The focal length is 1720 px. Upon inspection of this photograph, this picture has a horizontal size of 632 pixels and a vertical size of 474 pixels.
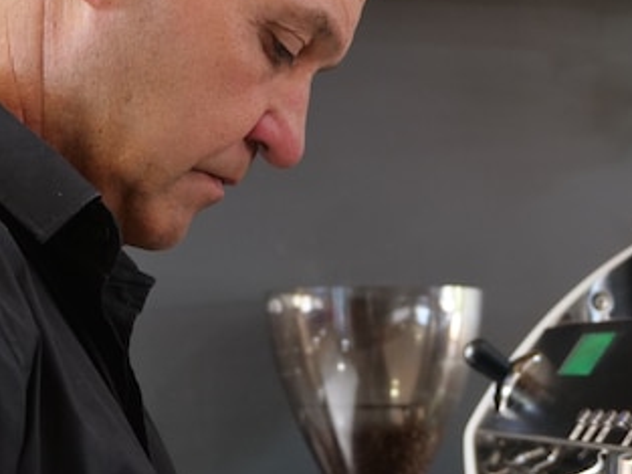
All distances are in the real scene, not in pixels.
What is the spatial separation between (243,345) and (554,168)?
1.36 ft

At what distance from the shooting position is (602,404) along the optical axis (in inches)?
45.5

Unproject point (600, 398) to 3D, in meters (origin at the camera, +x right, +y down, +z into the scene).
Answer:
(0.19, 0.11, 1.17)

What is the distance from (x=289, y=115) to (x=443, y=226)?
3.16ft

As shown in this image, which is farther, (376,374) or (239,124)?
(376,374)

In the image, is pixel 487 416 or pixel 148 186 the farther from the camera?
pixel 487 416

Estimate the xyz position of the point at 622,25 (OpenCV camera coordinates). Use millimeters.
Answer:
(352, -242, 2002)

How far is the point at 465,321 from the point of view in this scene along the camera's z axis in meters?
1.78

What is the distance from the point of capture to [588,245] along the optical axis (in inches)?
78.2

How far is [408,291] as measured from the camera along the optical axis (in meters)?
1.73

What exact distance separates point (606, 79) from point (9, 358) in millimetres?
1378

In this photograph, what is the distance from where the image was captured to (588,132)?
1.99 metres

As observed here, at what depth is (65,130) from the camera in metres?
0.94

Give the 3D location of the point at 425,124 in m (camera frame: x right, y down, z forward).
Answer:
(0.12, -0.13, 1.96)

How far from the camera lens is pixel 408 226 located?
195 centimetres

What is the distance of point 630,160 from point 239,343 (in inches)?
19.8

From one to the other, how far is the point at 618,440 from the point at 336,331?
2.24 feet

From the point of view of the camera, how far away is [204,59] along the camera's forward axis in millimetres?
943

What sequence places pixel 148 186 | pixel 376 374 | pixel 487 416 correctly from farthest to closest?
1. pixel 376 374
2. pixel 487 416
3. pixel 148 186

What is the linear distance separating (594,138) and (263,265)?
0.41 metres

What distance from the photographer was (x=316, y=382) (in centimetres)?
175

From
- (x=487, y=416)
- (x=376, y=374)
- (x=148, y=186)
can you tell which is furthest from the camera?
(x=376, y=374)

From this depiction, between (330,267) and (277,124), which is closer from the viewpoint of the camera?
(277,124)
